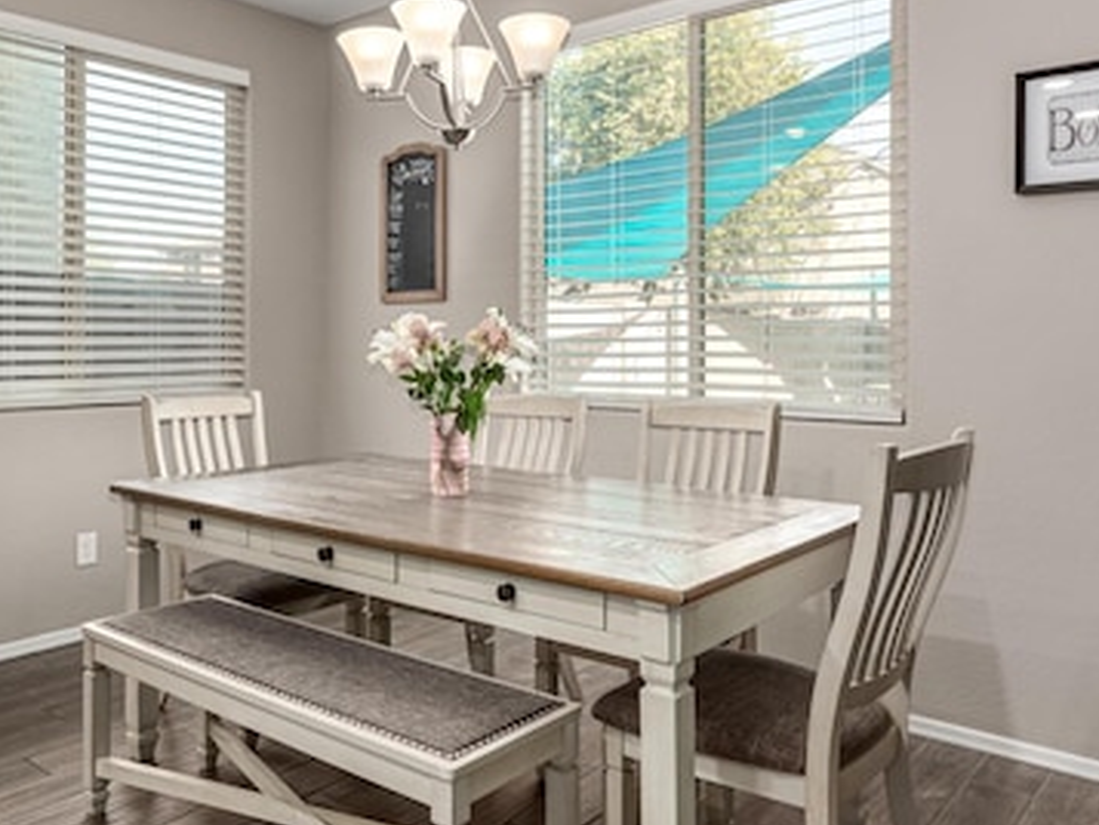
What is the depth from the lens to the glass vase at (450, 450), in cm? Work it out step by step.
Edge pixels: (450, 414), (450, 497)
Real size across the view ≈ 21.1 cm
Size in pixels = 497 - 414 = 83 px
Focal length ≈ 990 px
Distance from the camera = focal length · real size / size in pixels = 990 · 21.1 / 83 = 251.7 cm
